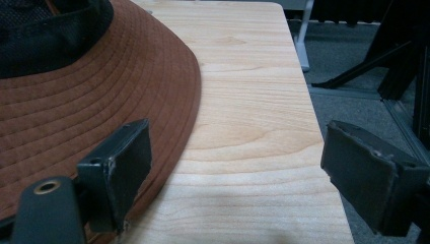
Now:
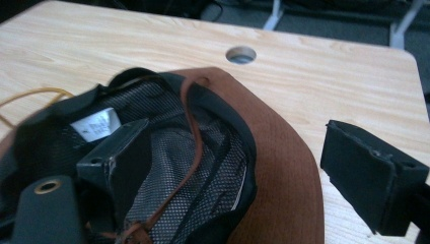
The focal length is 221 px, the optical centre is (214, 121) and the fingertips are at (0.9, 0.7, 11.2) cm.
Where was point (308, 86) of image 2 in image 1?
[196, 24]
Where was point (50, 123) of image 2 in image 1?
out of view
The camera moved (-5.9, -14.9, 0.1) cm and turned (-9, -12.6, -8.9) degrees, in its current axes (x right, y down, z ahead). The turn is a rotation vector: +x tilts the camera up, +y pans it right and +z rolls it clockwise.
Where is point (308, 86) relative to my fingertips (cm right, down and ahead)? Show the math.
In image 1: (196, 24)
Lens distortion: small
Corrected for the turn = (196, 24) rotated by (9, 12.6, 8.9) degrees = (265, -21)
Parallax in y = -21 - 86 = -107 px
Pixels from centre = -21 - 121 = -142 px
Depth = (focal length * move down - pixels from centre * move ahead) / parallax = (221 * (-14.9) - (-142) * 0.1) / (-107) = (-3292.9 - (-14.2)) / (-107) = -3278.7 / (-107) = 30.6 cm
Right of the camera = (x - centre x) * depth / focal length = (308 - 214) * 30.6 / 221 = 13.0 cm
Down from the camera = (y - centre y) * depth / focal length = (86 - 121) * 30.6 / 221 = -4.8 cm
From the fingertips = (right, down, depth) - fingertips = (13.0, -4.8, 30.6) - (0.9, 0.7, 11.2) = (12.1, -5.5, 19.4) cm
Would the fingertips close on that exact spot? no
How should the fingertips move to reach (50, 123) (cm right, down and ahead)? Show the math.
In image 1: out of view, so can't triangulate
Estimated depth ≈ 20.3 cm
Right of the camera ≈ -15.3 cm
Down from the camera ≈ 0.2 cm
From the fingertips = (right, down, depth) - fingertips = (-15.3, 0.2, 20.3) - (0.9, 0.7, 11.2) = (-16.2, -0.5, 9.1) cm
Would the fingertips close on that exact spot? no
